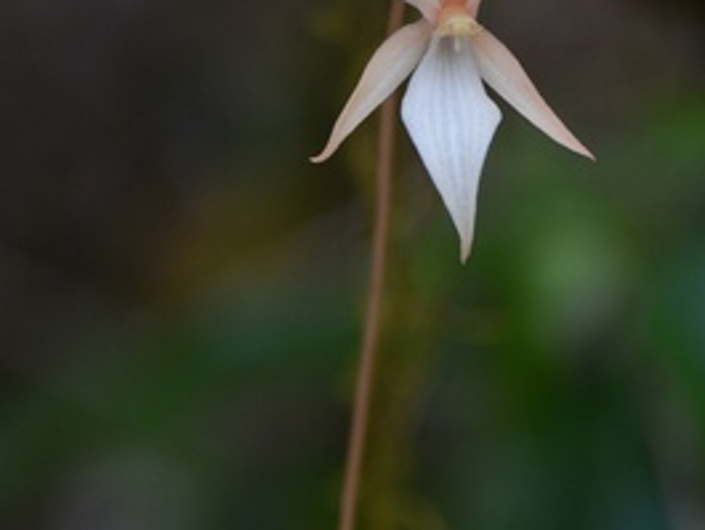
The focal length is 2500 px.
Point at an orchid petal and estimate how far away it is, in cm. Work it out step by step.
Position in the image: (450, 126)
Edge pixels: (442, 38), (464, 259)
Apparent size = √((464 − 442)² + (259 − 38)²) = 222 px
Real size ≈ 2.6 cm
Depth = focal length × real size ÷ apparent size = 2500 × 2.6 ÷ 222 = 29.3 cm
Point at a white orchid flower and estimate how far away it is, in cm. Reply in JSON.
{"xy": [445, 65], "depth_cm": 29.9}
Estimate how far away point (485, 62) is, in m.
0.298
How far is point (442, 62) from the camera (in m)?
0.299
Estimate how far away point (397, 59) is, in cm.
29.5
